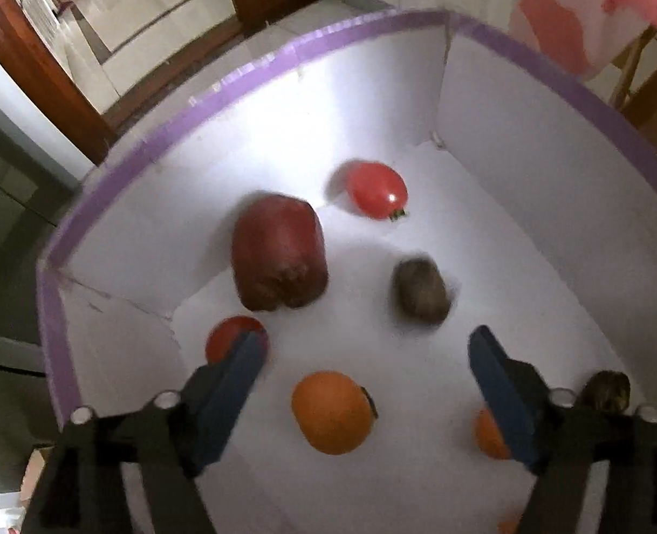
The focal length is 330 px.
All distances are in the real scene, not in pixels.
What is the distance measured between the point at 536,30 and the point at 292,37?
108.6cm

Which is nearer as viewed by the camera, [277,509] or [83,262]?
[83,262]

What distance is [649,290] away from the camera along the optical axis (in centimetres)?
10.9

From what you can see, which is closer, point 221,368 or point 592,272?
point 221,368

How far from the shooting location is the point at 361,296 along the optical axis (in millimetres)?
191

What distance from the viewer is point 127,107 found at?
97.0 cm

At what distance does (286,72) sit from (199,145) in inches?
1.96

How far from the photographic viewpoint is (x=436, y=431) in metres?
0.161

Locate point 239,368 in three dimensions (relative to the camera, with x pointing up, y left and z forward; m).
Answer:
(-0.032, 0.028, 0.098)

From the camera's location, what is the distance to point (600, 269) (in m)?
0.140

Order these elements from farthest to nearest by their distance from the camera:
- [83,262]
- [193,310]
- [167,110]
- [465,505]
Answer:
[167,110], [193,310], [465,505], [83,262]

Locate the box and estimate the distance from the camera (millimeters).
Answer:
[238,79], 117 millimeters

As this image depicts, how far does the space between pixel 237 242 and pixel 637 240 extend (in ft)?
0.658

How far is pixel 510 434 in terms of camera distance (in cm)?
7.0

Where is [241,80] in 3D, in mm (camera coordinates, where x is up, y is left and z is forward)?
(76, 38, 118)

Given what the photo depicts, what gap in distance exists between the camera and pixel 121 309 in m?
0.154

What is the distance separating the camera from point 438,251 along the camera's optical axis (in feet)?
0.630

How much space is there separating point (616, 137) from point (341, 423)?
177mm
